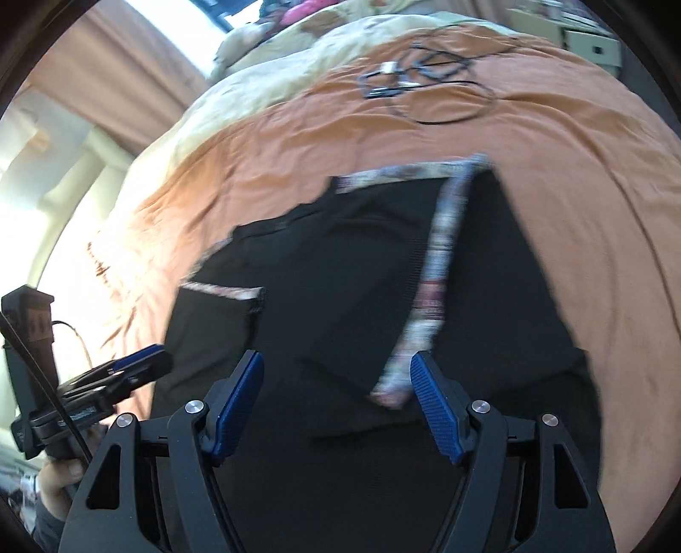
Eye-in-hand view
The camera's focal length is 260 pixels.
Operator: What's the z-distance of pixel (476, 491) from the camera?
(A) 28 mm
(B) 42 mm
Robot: (B) 42 mm
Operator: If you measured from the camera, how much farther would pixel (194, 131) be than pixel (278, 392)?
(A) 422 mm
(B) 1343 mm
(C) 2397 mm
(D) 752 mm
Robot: (A) 422 mm
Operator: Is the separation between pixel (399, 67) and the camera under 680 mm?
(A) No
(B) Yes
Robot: (B) Yes
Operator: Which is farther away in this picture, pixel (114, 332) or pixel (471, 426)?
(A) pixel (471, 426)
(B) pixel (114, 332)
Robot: (B) pixel (114, 332)
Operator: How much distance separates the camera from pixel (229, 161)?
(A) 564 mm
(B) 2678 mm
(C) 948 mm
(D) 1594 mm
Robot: (A) 564 mm
